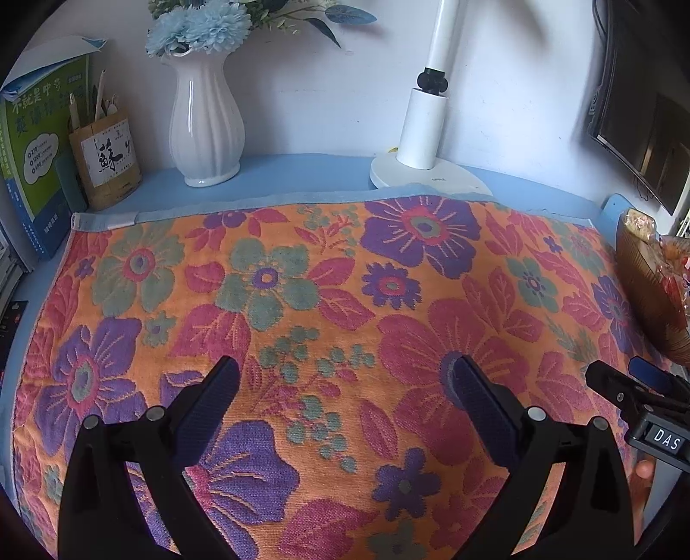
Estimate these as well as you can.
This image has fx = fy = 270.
### Is point [294, 275] or point [317, 490] the nearer one?
point [317, 490]

### What's the depth of point [531, 141] in this frame (cm)? Digits only.
35.2

### Please tell me the depth of point [305, 429] as seen from the camera. In cm, please. Digits only.
11.2

### Looking at this photo, what's the depth of point [468, 407] (cm)? Digits only.
9.1

